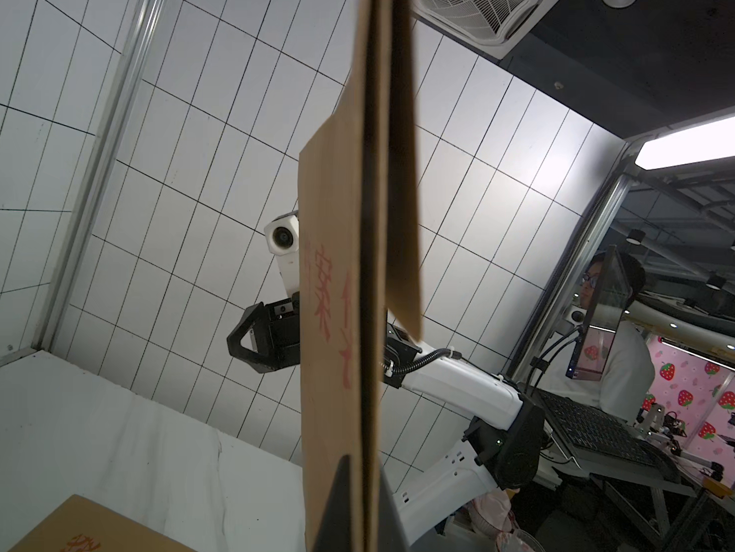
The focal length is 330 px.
Operator: Tell me the distance from the viewpoint to pixel x=236, y=112. Give it in inches.
Robot: approximately 26.5in
Operator: depth from camera for pixel x=236, y=87
Give it in inches.
Robot: approximately 26.2in
Operator: How far from the camera would you say pixel x=63, y=385 is, in inches?
Robot: approximately 25.0in
Operator: Distance from pixel x=63, y=385 to pixel x=256, y=203, in inches?
Robot: approximately 20.5in
Operator: How far back from the lens is pixel x=69, y=171, in inches?
Robot: approximately 24.1in
